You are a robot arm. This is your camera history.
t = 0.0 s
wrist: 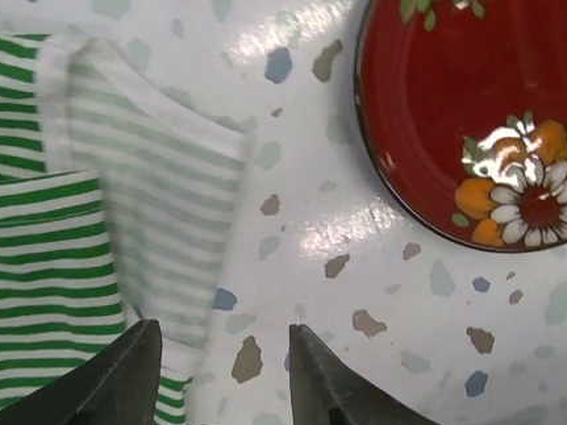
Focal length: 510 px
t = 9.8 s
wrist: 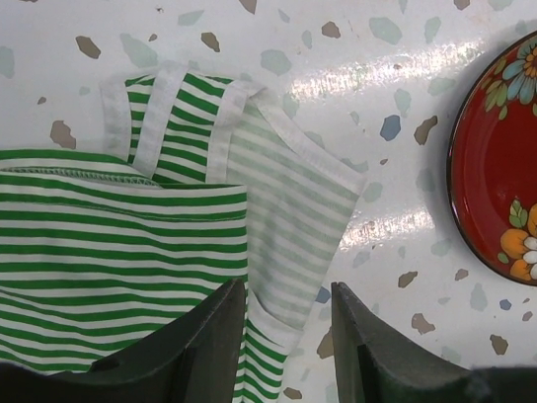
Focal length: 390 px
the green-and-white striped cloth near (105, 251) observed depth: 8.4 inches
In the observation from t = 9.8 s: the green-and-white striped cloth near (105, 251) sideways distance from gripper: 4.2 inches left
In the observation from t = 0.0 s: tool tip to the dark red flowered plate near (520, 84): 7.2 inches
